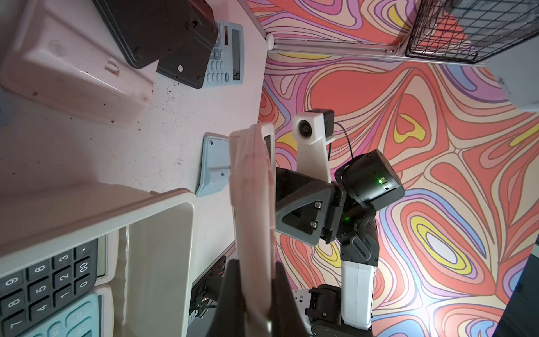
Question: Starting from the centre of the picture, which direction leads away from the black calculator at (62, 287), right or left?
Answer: Right

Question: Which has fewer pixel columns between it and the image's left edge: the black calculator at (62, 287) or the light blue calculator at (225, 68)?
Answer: The black calculator

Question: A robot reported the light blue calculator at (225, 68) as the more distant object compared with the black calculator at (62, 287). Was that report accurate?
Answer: Yes

